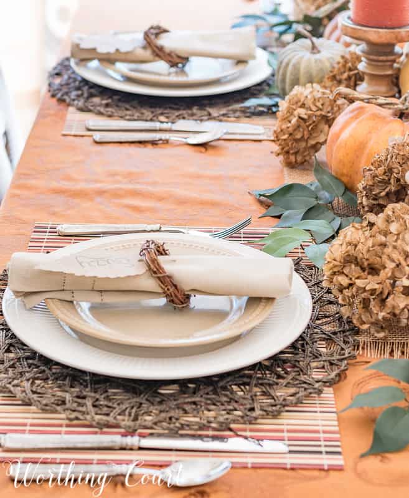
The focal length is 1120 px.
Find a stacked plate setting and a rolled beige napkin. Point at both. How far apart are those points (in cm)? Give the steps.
Stacked plate setting: pixel (164, 324), depth ≈ 102.3 cm
Rolled beige napkin: pixel (139, 279), depth ≈ 102.5 cm
Gap in the image plane ≈ 4.7 cm
Depth gap = 102.5 - 102.3 = 0.2 cm
Straight-line distance = sqrt(gap in the image plane^2 + depth gap^2) = sqrt(4.7^2 + 0.2^2) = 4.7 cm
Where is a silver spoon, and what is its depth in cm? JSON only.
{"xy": [165, 475], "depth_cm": 89.6}
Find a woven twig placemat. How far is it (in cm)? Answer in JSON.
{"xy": [147, 104], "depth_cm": 165.1}
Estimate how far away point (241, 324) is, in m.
0.996
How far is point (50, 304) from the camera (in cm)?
101.6
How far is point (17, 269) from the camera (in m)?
1.017
